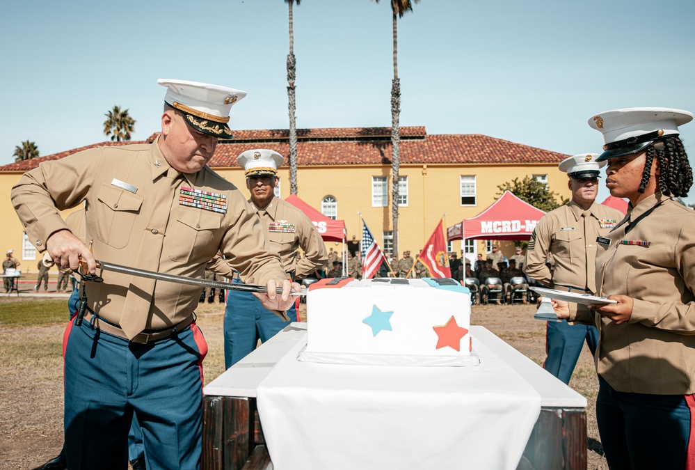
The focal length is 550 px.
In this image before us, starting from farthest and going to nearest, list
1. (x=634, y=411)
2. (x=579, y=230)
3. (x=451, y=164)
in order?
(x=451, y=164) → (x=579, y=230) → (x=634, y=411)

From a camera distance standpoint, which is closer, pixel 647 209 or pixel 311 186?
pixel 647 209

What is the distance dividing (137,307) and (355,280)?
3.60 ft

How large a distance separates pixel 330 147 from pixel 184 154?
119 feet

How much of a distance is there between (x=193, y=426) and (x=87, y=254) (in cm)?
98

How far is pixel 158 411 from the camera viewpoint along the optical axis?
8.45 feet

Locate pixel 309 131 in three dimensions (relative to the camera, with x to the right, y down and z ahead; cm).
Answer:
(-281, -776, 4081)

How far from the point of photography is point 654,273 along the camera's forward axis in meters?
2.41

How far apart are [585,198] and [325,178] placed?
31354 millimetres

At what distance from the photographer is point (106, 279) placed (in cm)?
258

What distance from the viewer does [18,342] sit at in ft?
31.8

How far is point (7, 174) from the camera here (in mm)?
39125

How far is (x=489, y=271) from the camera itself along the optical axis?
60.3ft

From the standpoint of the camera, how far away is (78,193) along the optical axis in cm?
265

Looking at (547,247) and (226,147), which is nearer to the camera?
(547,247)

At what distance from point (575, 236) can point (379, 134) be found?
3483cm

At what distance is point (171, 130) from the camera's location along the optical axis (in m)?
2.76

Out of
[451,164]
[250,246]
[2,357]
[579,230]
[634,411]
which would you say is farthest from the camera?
[451,164]

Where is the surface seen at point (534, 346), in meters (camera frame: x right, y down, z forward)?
(3.21, 1.91, 9.35)

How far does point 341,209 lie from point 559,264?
31.1 meters

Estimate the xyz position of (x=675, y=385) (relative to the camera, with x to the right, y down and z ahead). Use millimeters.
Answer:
(1395, 638, 2316)

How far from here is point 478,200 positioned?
1406 inches

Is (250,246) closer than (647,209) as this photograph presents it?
No
